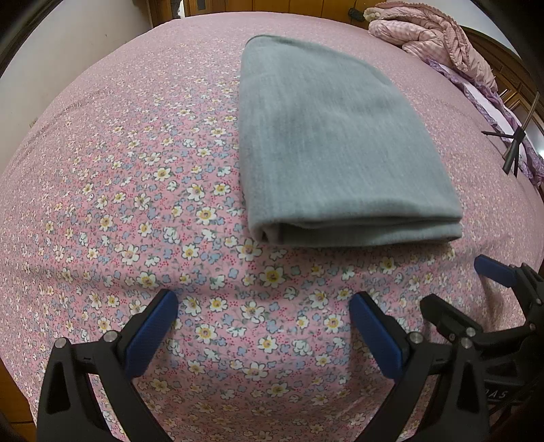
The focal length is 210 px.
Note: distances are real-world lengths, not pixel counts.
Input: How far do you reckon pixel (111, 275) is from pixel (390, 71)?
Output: 59.0cm
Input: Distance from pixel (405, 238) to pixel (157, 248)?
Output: 16.2cm
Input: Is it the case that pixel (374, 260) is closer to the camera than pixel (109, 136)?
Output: yes
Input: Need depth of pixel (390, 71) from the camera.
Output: 30.6cm
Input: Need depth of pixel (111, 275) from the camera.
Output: 11.3cm
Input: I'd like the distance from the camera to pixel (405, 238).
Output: 11.7cm
